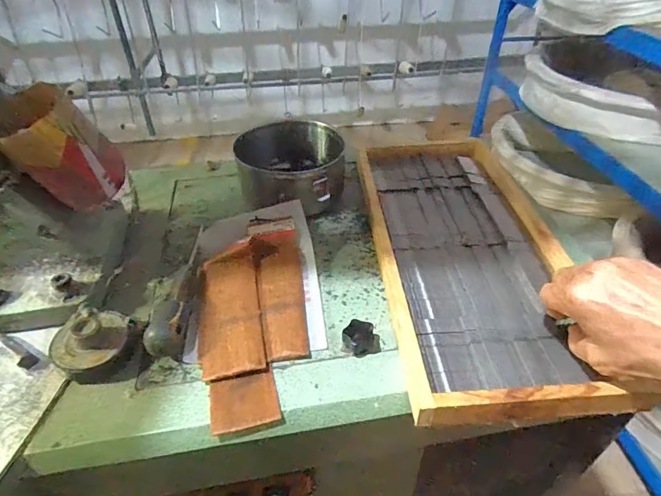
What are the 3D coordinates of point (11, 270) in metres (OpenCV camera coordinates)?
(-0.332, 0.023, 0.445)

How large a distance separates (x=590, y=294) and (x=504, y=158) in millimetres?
1788

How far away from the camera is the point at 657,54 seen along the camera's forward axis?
1.326 m

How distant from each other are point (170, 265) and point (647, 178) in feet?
4.980

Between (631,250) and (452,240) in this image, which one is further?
(631,250)

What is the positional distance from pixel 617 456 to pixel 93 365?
1.833 meters

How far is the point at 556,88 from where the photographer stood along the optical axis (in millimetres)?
1585

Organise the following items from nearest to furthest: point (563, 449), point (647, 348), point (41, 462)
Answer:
point (647, 348), point (41, 462), point (563, 449)

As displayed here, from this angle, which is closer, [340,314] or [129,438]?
[129,438]

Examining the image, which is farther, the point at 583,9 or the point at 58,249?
the point at 583,9

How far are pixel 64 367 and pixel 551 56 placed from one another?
2.136 meters

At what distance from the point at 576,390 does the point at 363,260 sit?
0.247 m

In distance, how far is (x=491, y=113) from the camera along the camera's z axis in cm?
267.5

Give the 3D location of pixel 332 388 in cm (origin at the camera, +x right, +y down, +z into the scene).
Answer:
(0.2, 12.4, 37.5)

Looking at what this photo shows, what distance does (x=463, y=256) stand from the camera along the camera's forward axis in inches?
19.23

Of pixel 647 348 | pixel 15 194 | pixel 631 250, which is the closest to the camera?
pixel 647 348

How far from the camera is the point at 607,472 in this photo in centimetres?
157.3

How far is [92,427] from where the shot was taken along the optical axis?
0.350 m

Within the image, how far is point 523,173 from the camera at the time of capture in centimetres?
183.2

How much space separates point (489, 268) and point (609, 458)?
1.572 metres

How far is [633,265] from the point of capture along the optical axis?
321mm

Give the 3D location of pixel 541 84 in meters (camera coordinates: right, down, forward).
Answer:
(0.829, -0.644, 1.677)

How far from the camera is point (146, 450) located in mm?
345
